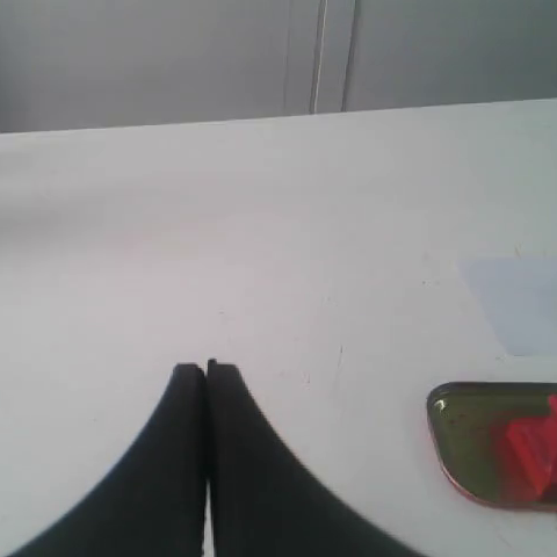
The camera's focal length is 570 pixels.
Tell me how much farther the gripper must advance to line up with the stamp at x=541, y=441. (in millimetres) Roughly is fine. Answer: Roughly 172mm ahead of the tips.
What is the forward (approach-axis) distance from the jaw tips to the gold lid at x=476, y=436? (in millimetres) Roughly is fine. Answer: Still 191mm.
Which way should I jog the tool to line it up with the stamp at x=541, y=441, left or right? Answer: Should be right.
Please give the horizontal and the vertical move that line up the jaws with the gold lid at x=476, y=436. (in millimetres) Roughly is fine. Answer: Go 170mm to the right and 158mm down.
